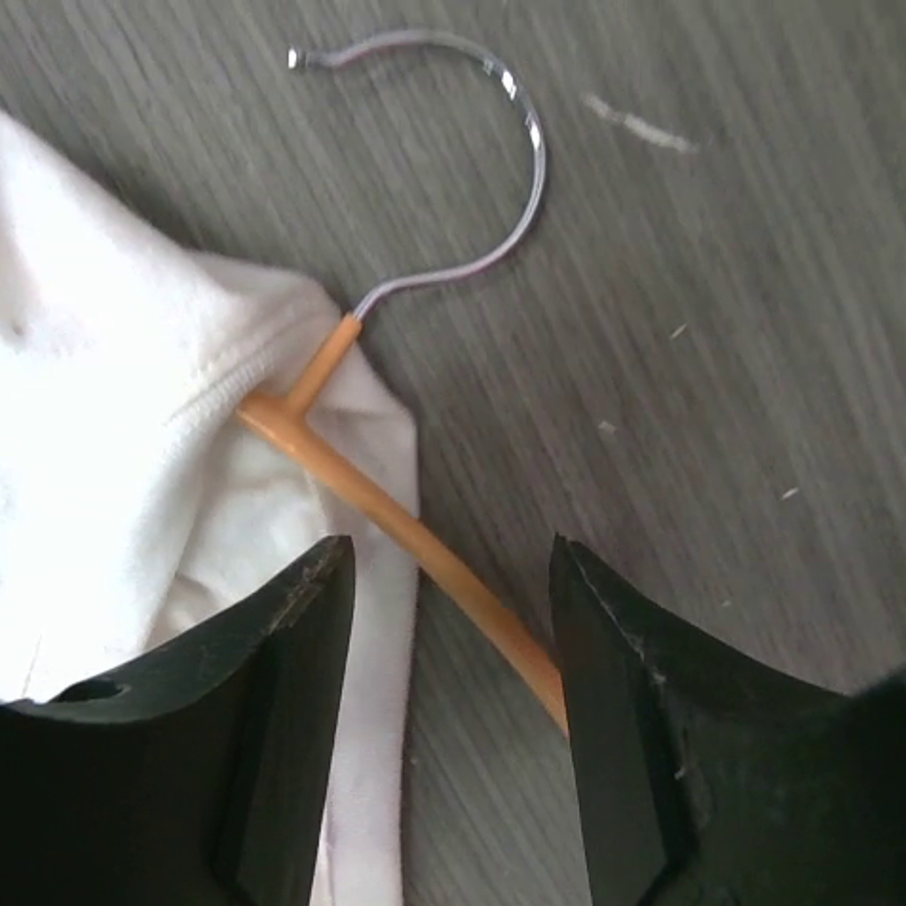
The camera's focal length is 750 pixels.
Question: If someone slid the silver hook near (x=415, y=37) over to the cloth near (x=73, y=502), would it travel up or down in the frame?
1) down
2) up
Answer: 1) down

Question: If I jog the gripper right, will it be heading away from the cloth near (x=73, y=502)?
1) No
2) Yes
Answer: 2) Yes

Question: To get to the silver hook near (x=415, y=37), must the cloth near (x=73, y=502) move right or left in the picture?
1) right
2) left
Answer: 1) right

Question: Is a 0.16 m forward movement of the gripper going to overshoot the silver hook near (x=415, y=37) with the fingertips?
1) Yes
2) No
Answer: 1) Yes

